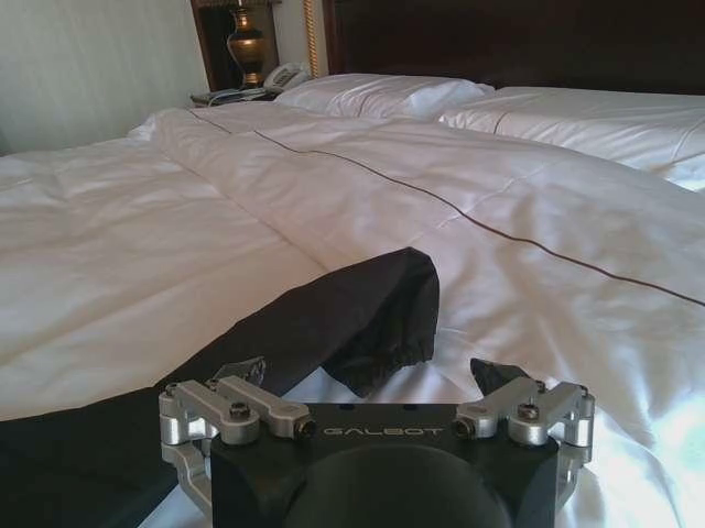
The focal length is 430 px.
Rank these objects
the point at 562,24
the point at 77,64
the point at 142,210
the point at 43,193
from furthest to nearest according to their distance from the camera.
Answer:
the point at 77,64
the point at 562,24
the point at 43,193
the point at 142,210

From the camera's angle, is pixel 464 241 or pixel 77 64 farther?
pixel 77 64

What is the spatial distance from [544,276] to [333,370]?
0.811 feet

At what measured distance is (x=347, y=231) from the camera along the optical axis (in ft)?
1.914

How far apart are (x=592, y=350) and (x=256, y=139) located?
0.854 meters

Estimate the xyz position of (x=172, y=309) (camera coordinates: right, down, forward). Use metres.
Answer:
(-0.213, 0.052, 0.524)

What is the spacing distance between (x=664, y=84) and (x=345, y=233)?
1.046 m

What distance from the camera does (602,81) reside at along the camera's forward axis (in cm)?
120.4

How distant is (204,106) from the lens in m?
2.206

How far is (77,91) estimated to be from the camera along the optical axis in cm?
299.5

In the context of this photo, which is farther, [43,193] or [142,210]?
[43,193]

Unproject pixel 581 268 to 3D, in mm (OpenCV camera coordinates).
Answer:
(249, 2, 455)

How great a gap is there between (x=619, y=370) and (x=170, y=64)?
12.220ft

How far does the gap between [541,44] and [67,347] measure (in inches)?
56.92

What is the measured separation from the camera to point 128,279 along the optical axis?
0.595 m

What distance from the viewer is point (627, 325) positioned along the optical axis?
0.375 meters

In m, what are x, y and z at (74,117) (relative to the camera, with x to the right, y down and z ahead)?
(-1.932, -1.069, 3.029)

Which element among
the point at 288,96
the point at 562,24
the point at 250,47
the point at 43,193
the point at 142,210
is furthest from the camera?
the point at 250,47

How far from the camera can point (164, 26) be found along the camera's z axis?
3.179m

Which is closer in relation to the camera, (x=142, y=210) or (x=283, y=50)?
(x=142, y=210)

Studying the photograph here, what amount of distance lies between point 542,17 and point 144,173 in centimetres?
121.4

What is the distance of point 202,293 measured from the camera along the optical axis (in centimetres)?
54.8

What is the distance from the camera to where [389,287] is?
1.321 feet
